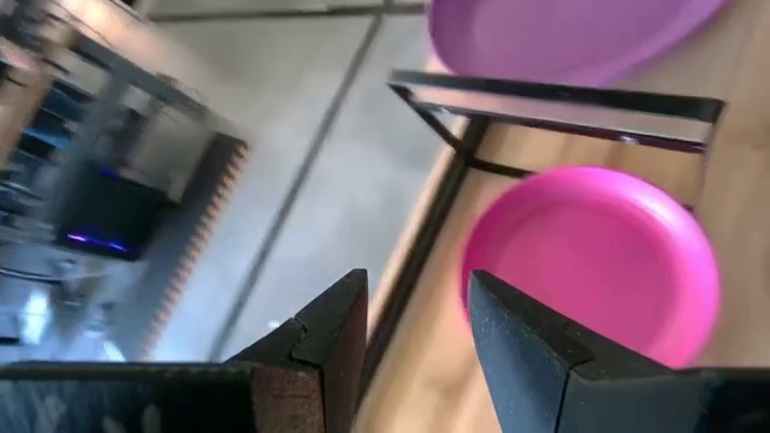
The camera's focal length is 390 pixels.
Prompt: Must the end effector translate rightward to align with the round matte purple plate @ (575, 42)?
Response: yes

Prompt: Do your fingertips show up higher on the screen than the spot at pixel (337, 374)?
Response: yes

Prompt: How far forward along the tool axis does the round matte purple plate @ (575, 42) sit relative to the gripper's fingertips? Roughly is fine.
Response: 18 centimeters

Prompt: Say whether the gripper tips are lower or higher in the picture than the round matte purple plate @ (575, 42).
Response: lower

